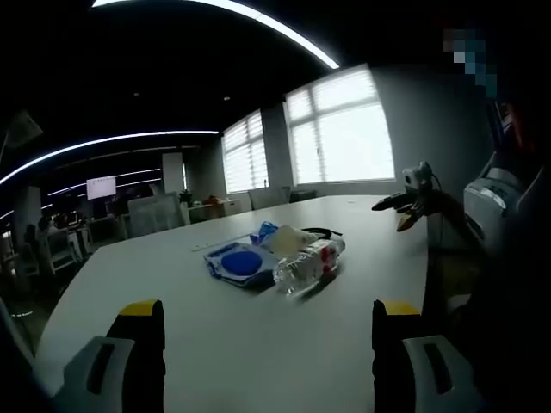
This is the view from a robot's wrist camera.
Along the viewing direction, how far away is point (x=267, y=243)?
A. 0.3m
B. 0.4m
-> B.
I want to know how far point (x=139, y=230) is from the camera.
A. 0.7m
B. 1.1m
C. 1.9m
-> B.
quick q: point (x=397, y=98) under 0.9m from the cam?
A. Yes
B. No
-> B.
